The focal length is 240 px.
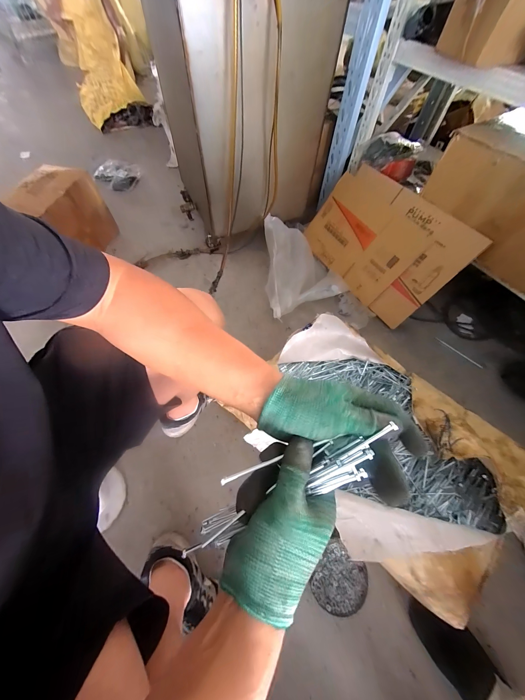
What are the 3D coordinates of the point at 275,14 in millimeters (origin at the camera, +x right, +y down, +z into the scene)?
(29, -778, 557)

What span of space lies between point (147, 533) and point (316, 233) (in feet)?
4.13

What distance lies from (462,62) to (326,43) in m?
0.37

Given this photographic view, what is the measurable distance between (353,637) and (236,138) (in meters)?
1.42

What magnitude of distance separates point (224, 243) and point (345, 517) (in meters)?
1.09

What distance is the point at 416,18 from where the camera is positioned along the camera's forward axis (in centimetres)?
67.3

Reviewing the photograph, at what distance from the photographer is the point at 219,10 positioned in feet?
1.83

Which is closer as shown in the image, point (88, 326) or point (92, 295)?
point (92, 295)

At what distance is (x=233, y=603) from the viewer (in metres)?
0.19

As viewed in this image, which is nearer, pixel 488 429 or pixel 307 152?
pixel 488 429

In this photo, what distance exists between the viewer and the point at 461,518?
56.1 centimetres

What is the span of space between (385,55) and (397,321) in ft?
2.91

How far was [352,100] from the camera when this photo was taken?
3.057ft

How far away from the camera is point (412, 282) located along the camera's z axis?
888 mm

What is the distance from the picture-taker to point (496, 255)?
0.75 m

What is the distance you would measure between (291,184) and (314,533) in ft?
3.88

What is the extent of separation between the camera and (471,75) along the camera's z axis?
63.1cm

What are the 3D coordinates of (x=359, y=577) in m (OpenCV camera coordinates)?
(0.237, 0.555, 0.586)

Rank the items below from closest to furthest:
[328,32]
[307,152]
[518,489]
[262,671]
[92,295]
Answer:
[262,671] < [92,295] < [518,489] < [328,32] < [307,152]

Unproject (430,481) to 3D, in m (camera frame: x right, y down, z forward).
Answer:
(0.435, 0.341, 0.622)

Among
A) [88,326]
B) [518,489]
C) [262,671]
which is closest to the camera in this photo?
[262,671]

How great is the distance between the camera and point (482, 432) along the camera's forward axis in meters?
0.66

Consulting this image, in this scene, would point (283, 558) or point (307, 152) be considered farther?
point (307, 152)
